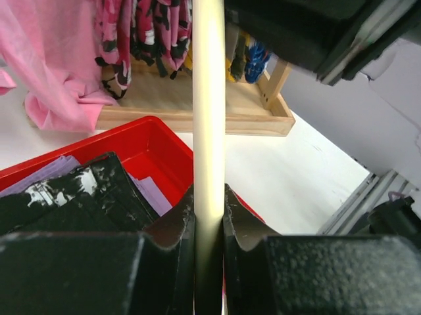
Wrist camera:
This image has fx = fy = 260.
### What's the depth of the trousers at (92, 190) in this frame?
33.8 centimetres

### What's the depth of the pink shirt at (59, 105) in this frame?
38.8 centimetres

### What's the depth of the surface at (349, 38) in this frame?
9.7 centimetres

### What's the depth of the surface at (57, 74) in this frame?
45.7 centimetres

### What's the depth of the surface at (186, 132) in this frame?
57.1 centimetres

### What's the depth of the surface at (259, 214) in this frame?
47.8 centimetres

